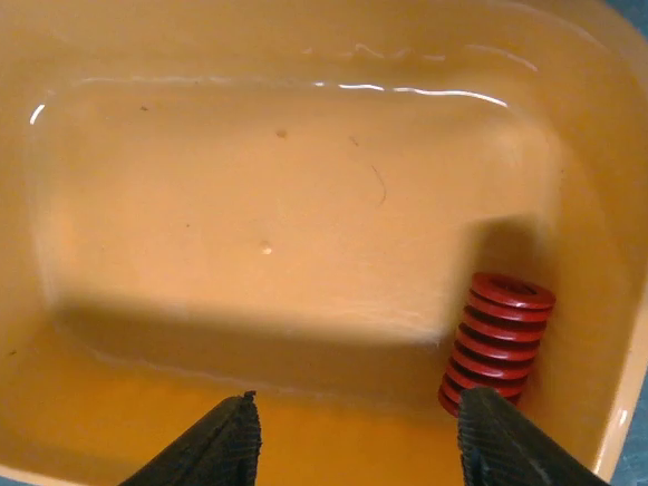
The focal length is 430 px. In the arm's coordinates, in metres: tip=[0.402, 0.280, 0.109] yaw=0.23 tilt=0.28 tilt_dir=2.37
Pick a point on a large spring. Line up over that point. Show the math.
Large spring: pixel (506, 312)
Where the gripper would land: (384, 295)
Offset right in the image ≈ 0.045 m
Offset up in the image ≈ 0.001 m
Image right, in the arm's axes = (cos(yaw), sin(yaw)) = (cos(0.23), sin(0.23)) = (0.974, 0.228)
Image up, in the arm's axes = (-sin(yaw), cos(yaw)) = (-0.228, 0.974)
Move = offset right × image right + offset up × image up = 0.045 × (0.974, 0.228) + 0.001 × (-0.228, 0.974) = (0.044, 0.011) m
New position = tip + move = (0.402, 0.280) + (0.044, 0.011) = (0.446, 0.291) m
Distance to move = √(0.044² + 0.011²) = 0.045 m
Lined up already (within 0.02 m)? 0.045 ≥ 0.02, so no
